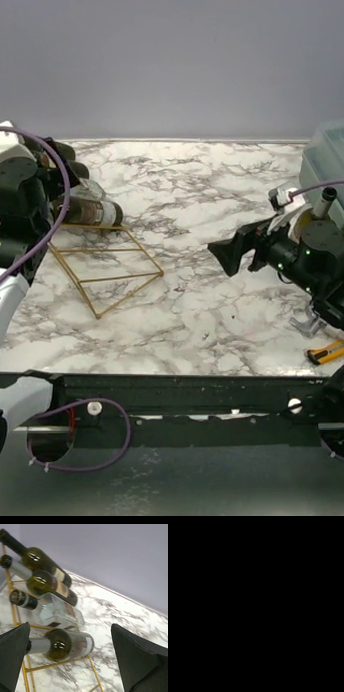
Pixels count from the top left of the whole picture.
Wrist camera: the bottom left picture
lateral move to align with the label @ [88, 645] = right 4.2cm
